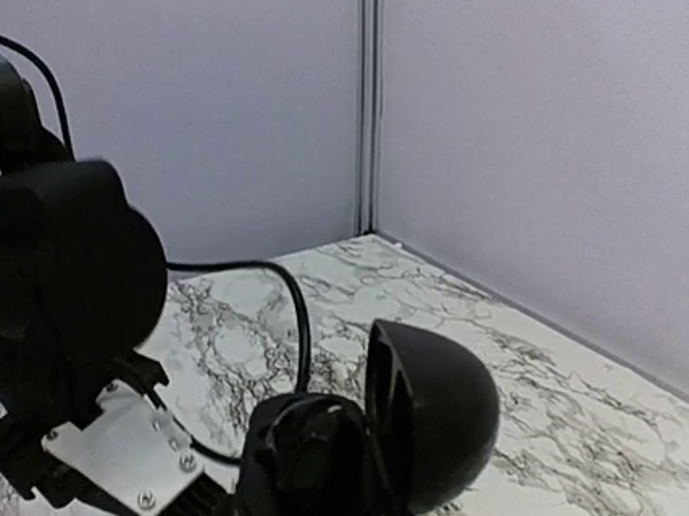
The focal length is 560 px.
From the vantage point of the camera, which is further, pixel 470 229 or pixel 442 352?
pixel 470 229

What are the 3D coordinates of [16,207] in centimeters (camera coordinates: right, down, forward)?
(-11.1, -1.7, 16.6)

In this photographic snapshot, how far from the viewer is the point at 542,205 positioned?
69.4cm

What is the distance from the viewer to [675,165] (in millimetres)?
528

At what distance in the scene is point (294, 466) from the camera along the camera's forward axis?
6.8cm

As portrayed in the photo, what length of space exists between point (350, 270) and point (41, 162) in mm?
627

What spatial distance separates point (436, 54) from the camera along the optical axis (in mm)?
793

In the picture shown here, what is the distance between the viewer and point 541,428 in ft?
1.657

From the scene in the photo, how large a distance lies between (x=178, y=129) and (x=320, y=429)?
2.536 ft

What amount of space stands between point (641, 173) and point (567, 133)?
0.367 ft

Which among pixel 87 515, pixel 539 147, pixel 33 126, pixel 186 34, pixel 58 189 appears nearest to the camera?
pixel 58 189

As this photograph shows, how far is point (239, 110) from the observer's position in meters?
0.821

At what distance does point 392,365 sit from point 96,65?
0.738 meters

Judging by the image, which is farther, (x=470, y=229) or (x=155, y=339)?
(x=470, y=229)

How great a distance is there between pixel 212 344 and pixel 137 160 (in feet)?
1.006

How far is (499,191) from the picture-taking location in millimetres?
754

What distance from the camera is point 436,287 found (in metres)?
0.782

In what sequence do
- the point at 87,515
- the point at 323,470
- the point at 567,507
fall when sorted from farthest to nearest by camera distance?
the point at 567,507
the point at 87,515
the point at 323,470

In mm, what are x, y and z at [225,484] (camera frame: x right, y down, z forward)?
(-97, 190, 431)

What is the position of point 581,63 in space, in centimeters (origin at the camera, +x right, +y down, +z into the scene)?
(28.6, -22.7, 59.6)

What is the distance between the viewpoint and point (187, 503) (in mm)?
207

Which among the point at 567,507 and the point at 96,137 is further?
the point at 96,137

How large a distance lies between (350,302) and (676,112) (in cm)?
46.7
